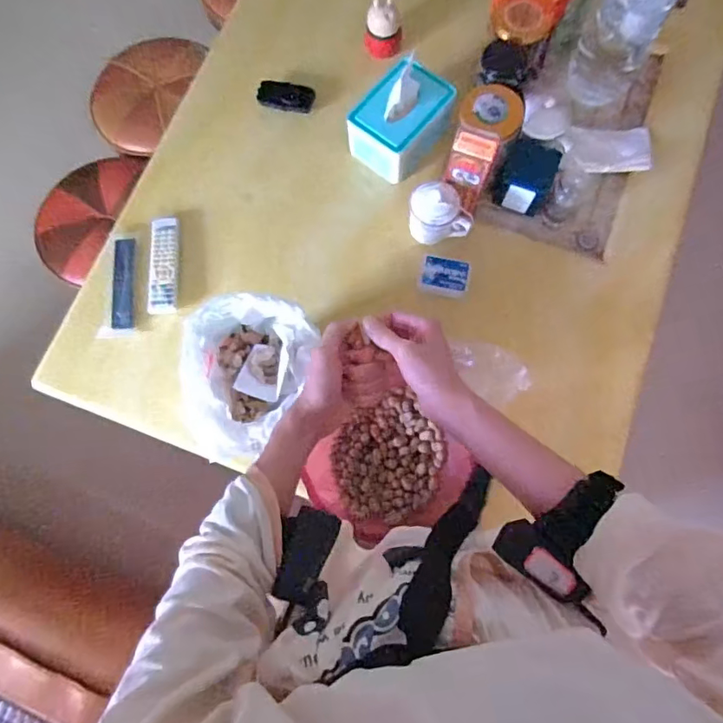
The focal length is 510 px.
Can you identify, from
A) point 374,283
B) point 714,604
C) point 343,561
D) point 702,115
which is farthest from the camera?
point 702,115

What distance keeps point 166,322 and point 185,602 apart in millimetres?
658

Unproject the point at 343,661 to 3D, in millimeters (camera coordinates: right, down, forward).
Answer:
(-12, 205, 350)

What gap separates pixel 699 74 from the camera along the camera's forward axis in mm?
1024

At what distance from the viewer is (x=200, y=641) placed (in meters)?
0.323

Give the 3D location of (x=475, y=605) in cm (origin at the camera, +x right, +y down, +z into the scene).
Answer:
(7.8, 16.7, 35.1)

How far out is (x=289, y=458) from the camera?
1.463 feet

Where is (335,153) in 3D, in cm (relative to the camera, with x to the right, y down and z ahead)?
(-4.9, -40.1, 99.1)

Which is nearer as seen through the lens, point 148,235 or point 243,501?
point 243,501

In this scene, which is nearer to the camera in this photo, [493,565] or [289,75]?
[493,565]

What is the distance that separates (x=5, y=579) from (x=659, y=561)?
1.086 m

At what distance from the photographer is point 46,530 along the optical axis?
1.093 metres

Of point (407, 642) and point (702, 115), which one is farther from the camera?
point (702, 115)

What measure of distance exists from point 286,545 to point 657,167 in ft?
3.169

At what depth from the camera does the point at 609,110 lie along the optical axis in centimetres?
103.2

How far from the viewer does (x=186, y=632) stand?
1.054 feet

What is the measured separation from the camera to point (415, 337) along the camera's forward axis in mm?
476

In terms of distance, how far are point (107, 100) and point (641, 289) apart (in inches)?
50.83

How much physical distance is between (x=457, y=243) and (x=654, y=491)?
843mm

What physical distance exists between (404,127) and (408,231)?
17.8cm

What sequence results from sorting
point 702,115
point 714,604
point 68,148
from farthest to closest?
point 68,148 > point 702,115 > point 714,604

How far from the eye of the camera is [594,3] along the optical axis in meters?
0.967

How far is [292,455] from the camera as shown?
44.7 centimetres
